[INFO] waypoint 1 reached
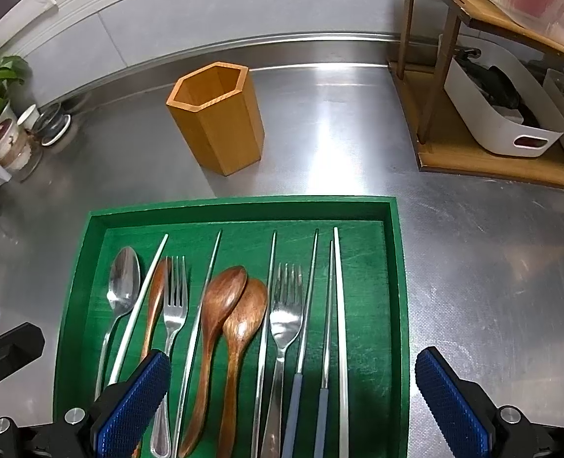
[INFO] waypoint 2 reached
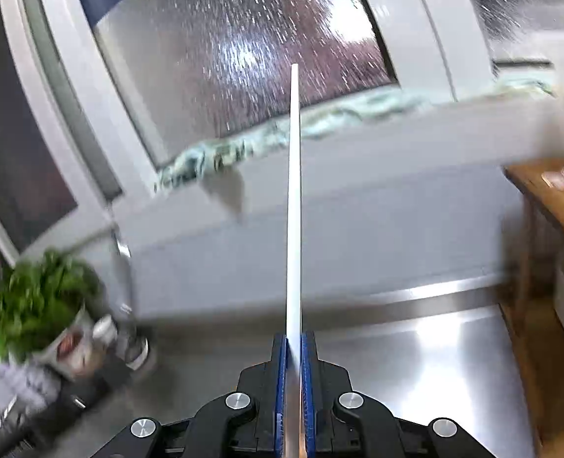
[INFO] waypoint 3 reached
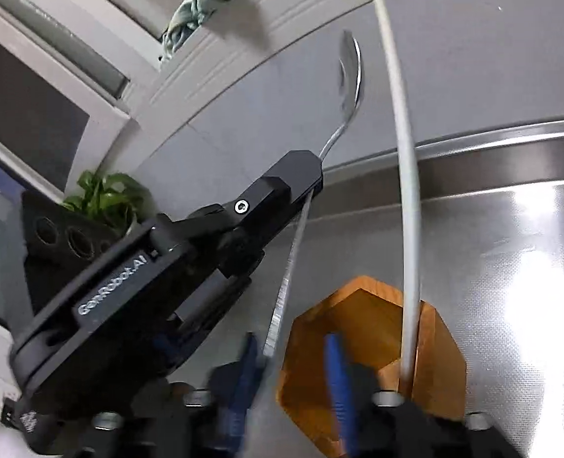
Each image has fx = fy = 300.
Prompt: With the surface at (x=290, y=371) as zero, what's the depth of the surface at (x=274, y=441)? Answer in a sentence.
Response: Seen from the camera, the surface at (x=274, y=441) lies further off than the surface at (x=290, y=371) by about 79 millimeters.

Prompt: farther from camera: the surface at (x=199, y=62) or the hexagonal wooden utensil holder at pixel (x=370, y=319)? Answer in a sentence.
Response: Between the surface at (x=199, y=62) and the hexagonal wooden utensil holder at pixel (x=370, y=319), the object deeper in the scene is the surface at (x=199, y=62).

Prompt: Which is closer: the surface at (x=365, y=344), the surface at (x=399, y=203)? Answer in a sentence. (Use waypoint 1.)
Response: Out of the surface at (x=365, y=344) and the surface at (x=399, y=203), closest to the camera is the surface at (x=365, y=344).

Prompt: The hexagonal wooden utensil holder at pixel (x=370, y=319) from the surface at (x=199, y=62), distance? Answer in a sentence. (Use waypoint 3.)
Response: Measured in 3D, the distance from the hexagonal wooden utensil holder at pixel (x=370, y=319) to the surface at (x=199, y=62) is 263 millimeters.

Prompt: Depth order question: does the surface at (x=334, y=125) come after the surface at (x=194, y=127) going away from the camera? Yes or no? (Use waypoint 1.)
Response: Yes

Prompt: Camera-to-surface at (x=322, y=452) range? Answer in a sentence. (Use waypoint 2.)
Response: The camera is separated from the surface at (x=322, y=452) by 58 millimeters.

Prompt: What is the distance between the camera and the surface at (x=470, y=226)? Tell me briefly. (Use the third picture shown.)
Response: The surface at (x=470, y=226) is at a depth of 224 millimeters.

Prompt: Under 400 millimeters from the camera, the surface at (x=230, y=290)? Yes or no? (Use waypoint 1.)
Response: Yes

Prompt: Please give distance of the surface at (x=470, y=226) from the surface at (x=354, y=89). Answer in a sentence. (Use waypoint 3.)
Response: The real-world distance between the surface at (x=470, y=226) and the surface at (x=354, y=89) is approximately 151 millimeters.

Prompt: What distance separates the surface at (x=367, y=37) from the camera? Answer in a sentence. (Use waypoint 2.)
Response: The range from the camera to the surface at (x=367, y=37) is 260 millimeters.

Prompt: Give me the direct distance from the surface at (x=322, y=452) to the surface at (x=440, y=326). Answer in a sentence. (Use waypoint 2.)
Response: The vector from the surface at (x=322, y=452) to the surface at (x=440, y=326) has a length of 336 millimeters.

